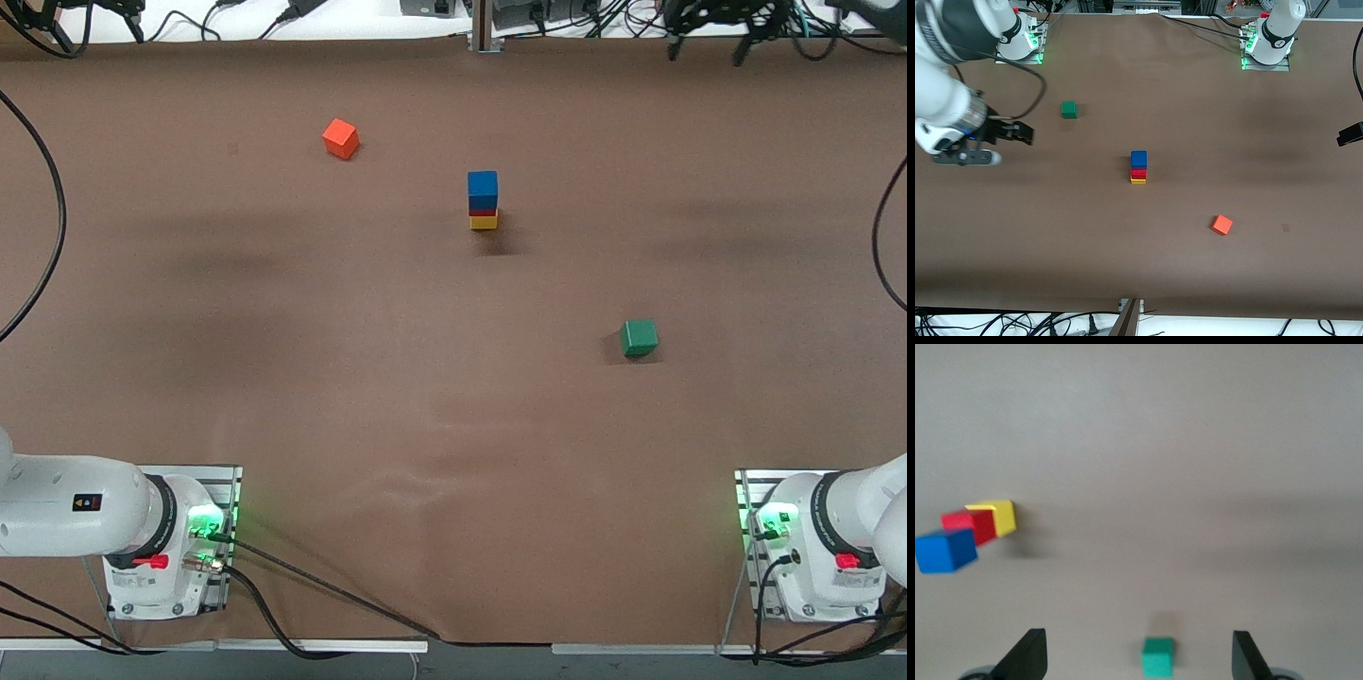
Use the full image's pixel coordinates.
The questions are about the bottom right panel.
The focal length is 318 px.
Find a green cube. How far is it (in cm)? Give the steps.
Pixel: (1158, 656)
Opposite edges: (1142, 657), (1174, 657)
Size in the image = 1174 − 1142 = 32 px
Actual size ≈ 5.6 cm
Depth = focal length × actual size / size in the image = 318 × 5.6 / 32 = 55.6 cm
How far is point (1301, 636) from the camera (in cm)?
54.8
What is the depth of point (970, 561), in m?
0.440
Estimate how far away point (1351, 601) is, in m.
0.523
